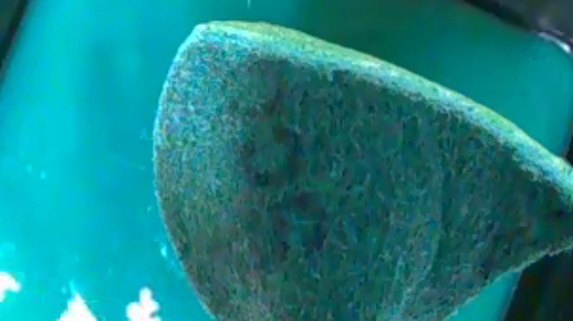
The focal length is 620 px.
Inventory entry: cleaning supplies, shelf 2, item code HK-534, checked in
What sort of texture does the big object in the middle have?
Fuzzy and speckled
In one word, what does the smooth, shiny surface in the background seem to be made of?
Plastic
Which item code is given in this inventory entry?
The item code is HK-534.
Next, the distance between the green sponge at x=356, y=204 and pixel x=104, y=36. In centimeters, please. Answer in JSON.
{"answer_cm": 12.8}
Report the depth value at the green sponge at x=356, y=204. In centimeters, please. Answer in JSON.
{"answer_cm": 8.4}
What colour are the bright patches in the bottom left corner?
White
